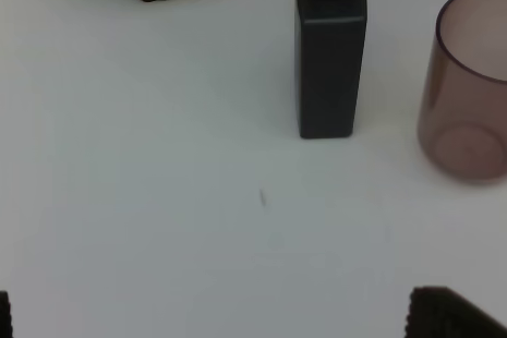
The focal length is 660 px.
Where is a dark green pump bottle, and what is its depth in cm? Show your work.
Location: (333, 47)
Edges: (298, 11), (366, 11)
Size in the image = 366 - 298 = 68 px
Actual size ≈ 3.5 cm
Depth = focal length · actual size / size in the image = 660 · 3.5 / 68 = 34.0 cm
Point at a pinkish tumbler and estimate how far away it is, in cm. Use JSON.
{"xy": [480, 85], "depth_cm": 31.6}
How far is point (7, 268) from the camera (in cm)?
39.6
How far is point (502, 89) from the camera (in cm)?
31.0
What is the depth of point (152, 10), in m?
0.510
